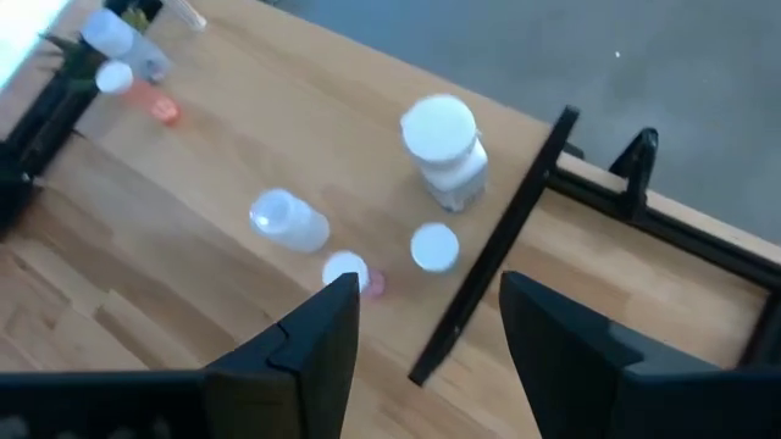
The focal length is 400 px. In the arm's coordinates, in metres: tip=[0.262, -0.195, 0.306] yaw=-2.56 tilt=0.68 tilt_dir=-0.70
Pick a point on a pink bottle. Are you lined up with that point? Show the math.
Pink bottle: at (115, 79)
Going straight down, the gripper lands at: (469, 316)
Offset right in the image ≈ -0.257 m
Offset up in the image ≈ 0.176 m
Image right, in the arm's axes = (cos(yaw), sin(yaw)) = (cos(-2.56), sin(-2.56)) = (-0.836, -0.549)
Image up, in the arm's axes = (-sin(yaw), cos(yaw)) = (0.549, -0.836)
Move = offset right * image right + offset up * image up = -0.257 * (-0.836, -0.549) + 0.176 * (0.549, -0.836) = (0.311, -0.006) m
Target = tip + move = (0.262, -0.195) + (0.311, -0.006) = (0.573, -0.201) m
Length of the move = sqrt(0.311^2 + (-0.006)^2) = 0.311 m
Lined up (within 0.02 m)? 0.311 >= 0.02, so no
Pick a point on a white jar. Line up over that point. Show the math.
White jar: at (441, 134)
Going straight down, the gripper lands at: (469, 316)
Offset right in the image ≈ -0.008 m
Offset up in the image ≈ 0.092 m
Image right, in the arm's axes = (cos(yaw), sin(yaw)) = (cos(-2.56), sin(-2.56)) = (-0.836, -0.549)
Image up, in the arm's axes = (-sin(yaw), cos(yaw)) = (0.549, -0.836)
Move = offset right * image right + offset up * image up = -0.008 * (-0.836, -0.549) + 0.092 * (0.549, -0.836) = (0.057, -0.073) m
Target = tip + move = (0.262, -0.195) + (0.057, -0.073) = (0.319, -0.268) m
Length of the move = sqrt(0.057^2 + (-0.073)^2) = 0.093 m
Lined up to begin with (within 0.02 m)? 0.093 >= 0.02, so no
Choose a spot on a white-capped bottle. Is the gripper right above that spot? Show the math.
White-capped bottle: at (112, 37)
Going straight down, the gripper lands at: (469, 316)
Offset right in the image ≈ -0.274 m
Offset up in the image ≈ 0.221 m
Image right, in the arm's axes = (cos(yaw), sin(yaw)) = (cos(-2.56), sin(-2.56)) = (-0.836, -0.549)
Image up, in the arm's axes = (-sin(yaw), cos(yaw)) = (0.549, -0.836)
Move = offset right * image right + offset up * image up = -0.274 * (-0.836, -0.549) + 0.221 * (0.549, -0.836) = (0.350, -0.034) m
Target = tip + move = (0.262, -0.195) + (0.350, -0.034) = (0.612, -0.229) m
Length of the move = sqrt(0.350^2 + (-0.034)^2) = 0.352 m
Lined up (within 0.02 m)? 0.352 >= 0.02, so no
